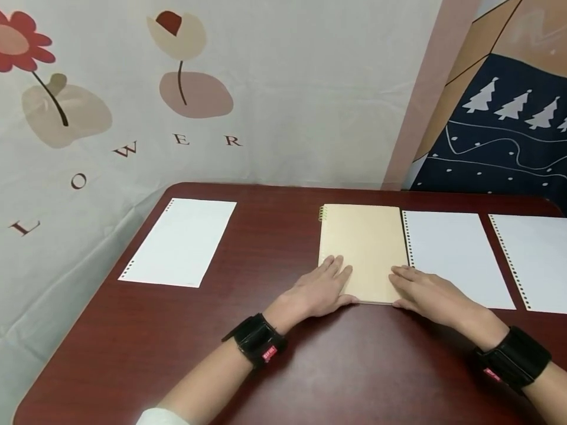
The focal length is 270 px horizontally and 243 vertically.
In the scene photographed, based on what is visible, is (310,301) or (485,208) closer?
(310,301)

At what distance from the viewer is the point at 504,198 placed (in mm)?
633

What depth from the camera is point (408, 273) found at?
0.486 metres

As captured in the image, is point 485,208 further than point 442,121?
Yes

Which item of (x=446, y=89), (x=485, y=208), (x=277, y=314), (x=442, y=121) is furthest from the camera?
(x=485, y=208)

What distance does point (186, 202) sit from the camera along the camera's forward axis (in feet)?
2.433

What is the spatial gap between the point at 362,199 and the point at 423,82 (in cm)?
32.1

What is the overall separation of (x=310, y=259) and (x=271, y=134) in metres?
0.318

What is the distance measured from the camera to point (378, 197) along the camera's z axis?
686mm

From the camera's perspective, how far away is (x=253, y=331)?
1.306 ft

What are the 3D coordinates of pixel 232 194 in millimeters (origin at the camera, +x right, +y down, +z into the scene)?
(-137, -53, 765)

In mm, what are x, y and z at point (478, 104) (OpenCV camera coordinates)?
(371, -230, 485)

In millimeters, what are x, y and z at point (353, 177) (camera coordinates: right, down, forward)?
(178, -100, 682)

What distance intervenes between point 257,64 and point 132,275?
527mm

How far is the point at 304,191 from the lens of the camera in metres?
0.741

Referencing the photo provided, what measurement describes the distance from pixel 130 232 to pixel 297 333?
496mm

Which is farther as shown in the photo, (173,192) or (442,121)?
(173,192)

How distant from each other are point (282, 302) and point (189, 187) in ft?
1.670

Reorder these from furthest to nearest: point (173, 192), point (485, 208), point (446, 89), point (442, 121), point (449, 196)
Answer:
1. point (173, 192)
2. point (449, 196)
3. point (485, 208)
4. point (442, 121)
5. point (446, 89)

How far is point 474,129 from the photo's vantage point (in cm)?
53.0

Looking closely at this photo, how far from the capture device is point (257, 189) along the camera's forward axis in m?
0.774

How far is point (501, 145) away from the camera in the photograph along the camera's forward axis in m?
0.540

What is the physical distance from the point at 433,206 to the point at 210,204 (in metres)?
0.555
